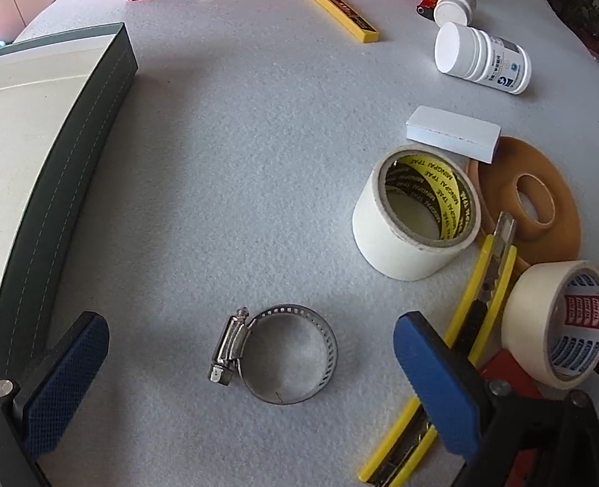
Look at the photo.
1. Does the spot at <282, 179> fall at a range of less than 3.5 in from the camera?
no
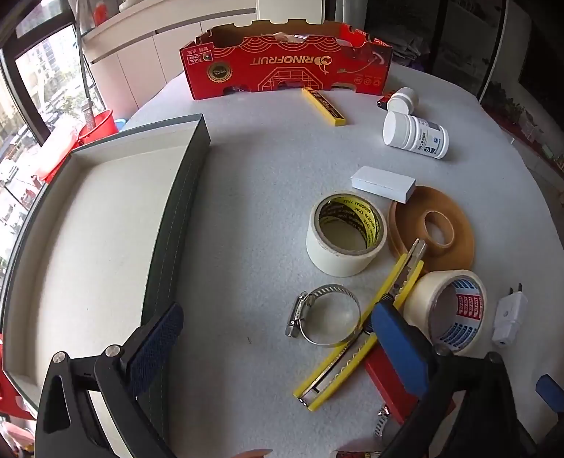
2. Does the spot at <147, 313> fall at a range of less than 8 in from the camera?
yes
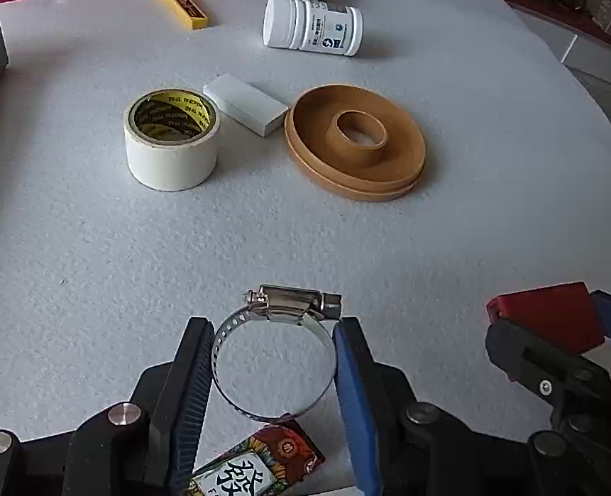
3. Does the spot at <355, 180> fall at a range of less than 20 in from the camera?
yes
